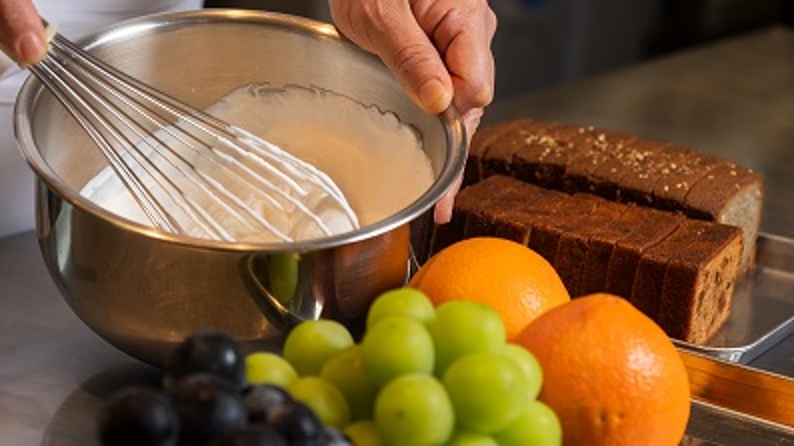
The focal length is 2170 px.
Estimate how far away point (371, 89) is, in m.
1.094
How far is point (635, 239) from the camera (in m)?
1.123
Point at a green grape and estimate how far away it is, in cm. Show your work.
Pixel: (487, 391)
Edges: (449, 367), (521, 411)
Size in the image = sqrt((521 - 449)^2 + (411 - 367)^2) = 84 px
True size: about 3.2 cm
Distance from the camera = focal length * true size / size in the image = 2170 * 3.2 / 84 = 82.7 cm
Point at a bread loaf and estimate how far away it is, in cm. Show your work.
Pixel: (611, 251)
Edges: (459, 199), (731, 291)
Size in the image = sqrt((731 - 459)^2 + (291 - 199)^2) = 287 px
True size: about 14.8 cm
Distance from the camera = focal length * true size / size in the image = 2170 * 14.8 / 287 = 111.9 cm
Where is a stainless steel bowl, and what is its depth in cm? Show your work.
Pixel: (205, 271)
Edges: (41, 231), (465, 139)
Size in the image = sqrt((465 - 41)^2 + (231 - 139)^2) = 434 px
True size: about 19.1 cm
Distance from the camera = focal length * true size / size in the image = 2170 * 19.1 / 434 = 95.5 cm
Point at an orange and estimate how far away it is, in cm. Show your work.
Pixel: (493, 279)
Edges: (423, 267), (567, 293)
Size in the image = sqrt((567 - 423)^2 + (293 - 267)^2) = 146 px
True size: about 6.5 cm
Distance from the camera = focal length * true size / size in the image = 2170 * 6.5 / 146 = 96.6 cm
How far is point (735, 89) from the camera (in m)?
1.658
